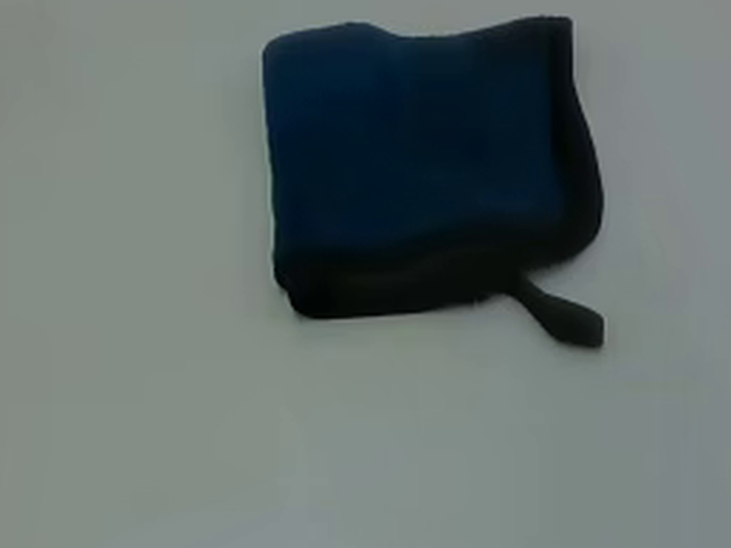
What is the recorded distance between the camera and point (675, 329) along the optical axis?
1.822ft

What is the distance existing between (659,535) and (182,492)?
0.146 meters

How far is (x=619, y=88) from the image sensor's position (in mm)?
616

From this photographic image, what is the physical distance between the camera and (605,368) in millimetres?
549

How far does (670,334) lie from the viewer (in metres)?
0.554

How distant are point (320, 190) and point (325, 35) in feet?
0.247

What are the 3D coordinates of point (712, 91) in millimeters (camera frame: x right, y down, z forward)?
(120, -62, 612)

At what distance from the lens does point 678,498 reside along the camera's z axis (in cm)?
52.0

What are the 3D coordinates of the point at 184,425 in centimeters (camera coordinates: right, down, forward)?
(-5.8, 4.8, 54.7)

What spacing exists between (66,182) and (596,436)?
21.0 cm

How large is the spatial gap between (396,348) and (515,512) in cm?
7.1

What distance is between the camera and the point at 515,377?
54.9 cm

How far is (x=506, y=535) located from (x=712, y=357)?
90mm

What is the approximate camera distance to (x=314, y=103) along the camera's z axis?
611 mm

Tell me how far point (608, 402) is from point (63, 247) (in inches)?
7.64

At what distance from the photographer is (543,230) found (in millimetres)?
571

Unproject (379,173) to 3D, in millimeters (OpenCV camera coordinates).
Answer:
(5, -34, 588)

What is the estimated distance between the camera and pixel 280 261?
22.48 inches
